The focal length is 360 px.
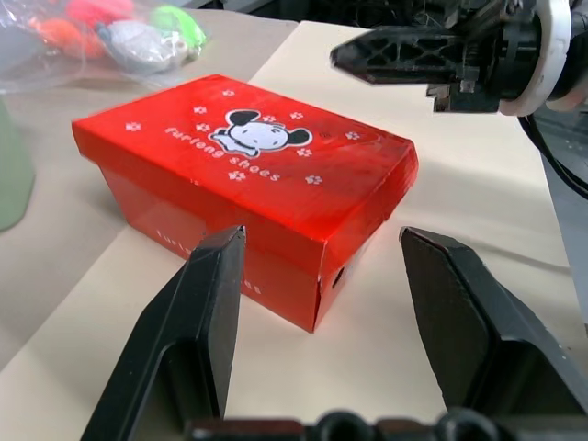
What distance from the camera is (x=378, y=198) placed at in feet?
0.750

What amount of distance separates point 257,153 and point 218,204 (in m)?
0.049

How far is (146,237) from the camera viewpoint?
0.308m

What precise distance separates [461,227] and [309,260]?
187mm

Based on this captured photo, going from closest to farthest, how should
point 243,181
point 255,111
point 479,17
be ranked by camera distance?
point 479,17 < point 243,181 < point 255,111

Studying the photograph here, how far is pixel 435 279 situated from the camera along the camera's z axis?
0.079m

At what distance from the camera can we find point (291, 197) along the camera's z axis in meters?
0.211

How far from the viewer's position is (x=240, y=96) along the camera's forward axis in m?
0.304

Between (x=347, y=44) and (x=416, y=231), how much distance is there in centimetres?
12.9

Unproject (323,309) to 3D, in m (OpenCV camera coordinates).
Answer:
(0.022, 0.060, 0.247)

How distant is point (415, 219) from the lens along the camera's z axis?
1.066 feet

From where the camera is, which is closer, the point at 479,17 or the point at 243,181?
the point at 479,17

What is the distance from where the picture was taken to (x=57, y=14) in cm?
47.0

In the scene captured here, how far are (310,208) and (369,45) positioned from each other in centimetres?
8.9

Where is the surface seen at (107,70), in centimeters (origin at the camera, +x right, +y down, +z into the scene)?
(-24.5, -20.1, 47.9)

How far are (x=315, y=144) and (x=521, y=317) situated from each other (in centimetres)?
20.8

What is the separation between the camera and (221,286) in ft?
0.232

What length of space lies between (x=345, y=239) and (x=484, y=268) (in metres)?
0.134

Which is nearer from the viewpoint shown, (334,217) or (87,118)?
(334,217)

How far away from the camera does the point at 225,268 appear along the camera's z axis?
0.076m

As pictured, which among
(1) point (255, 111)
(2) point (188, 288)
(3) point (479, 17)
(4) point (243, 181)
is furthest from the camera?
(1) point (255, 111)

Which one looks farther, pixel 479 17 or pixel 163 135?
pixel 163 135

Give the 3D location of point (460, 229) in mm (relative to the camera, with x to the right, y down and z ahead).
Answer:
(149, 7, 319)
